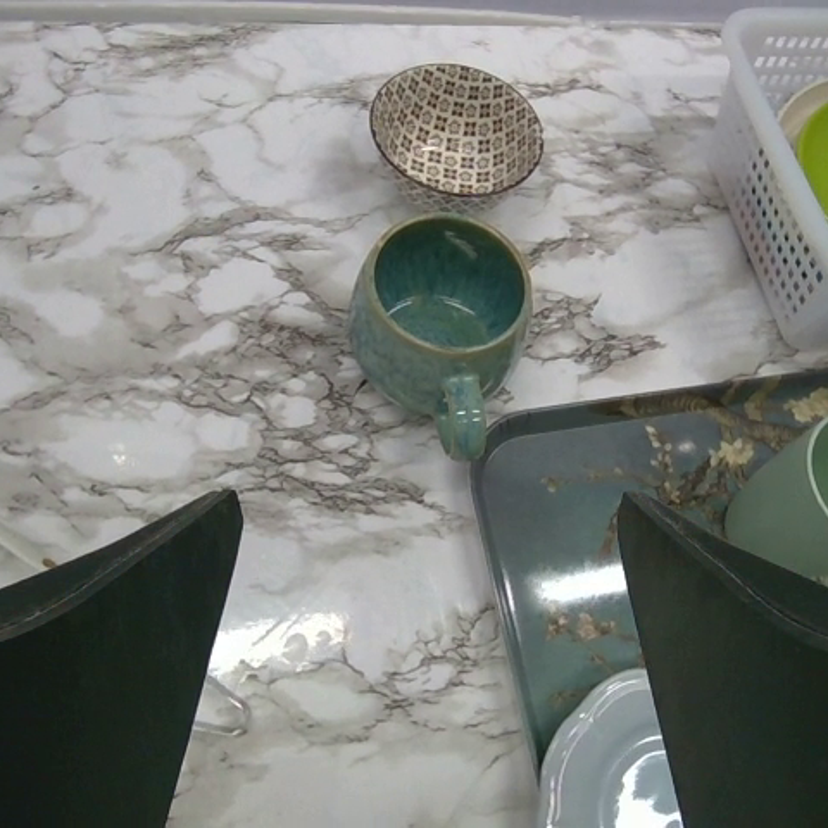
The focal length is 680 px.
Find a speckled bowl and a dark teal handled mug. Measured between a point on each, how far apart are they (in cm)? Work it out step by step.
Speckled bowl: at (457, 133), depth ≈ 49.7 cm
Dark teal handled mug: at (442, 297), depth ≈ 44.8 cm
Difference across the image ≈ 13.1 cm
Depth difference = 49.7 - 44.8 = 4.9 cm
Straight-line distance = √(difference across the image² + depth difference²) = √(13.1² + 4.9²) = 14.0 cm
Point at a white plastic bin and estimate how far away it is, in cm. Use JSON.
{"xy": [780, 50], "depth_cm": 50.0}
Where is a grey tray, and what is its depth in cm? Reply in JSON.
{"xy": [552, 473], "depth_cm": 42.0}
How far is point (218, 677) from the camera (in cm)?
34.9
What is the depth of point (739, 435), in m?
0.452
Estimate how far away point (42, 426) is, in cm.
38.4
